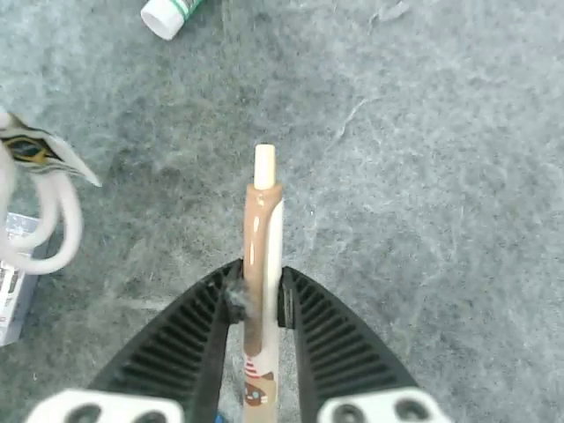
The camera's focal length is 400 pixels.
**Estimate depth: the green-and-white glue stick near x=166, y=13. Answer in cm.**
Looks like 22.7 cm.

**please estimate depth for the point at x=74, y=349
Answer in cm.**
The depth is 19.7 cm.

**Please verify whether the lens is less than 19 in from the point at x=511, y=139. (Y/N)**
Y

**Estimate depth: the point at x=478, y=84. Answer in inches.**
Close to 10.0 in.

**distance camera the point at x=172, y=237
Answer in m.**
The point at x=172, y=237 sits about 0.213 m away.

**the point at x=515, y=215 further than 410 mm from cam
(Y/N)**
N

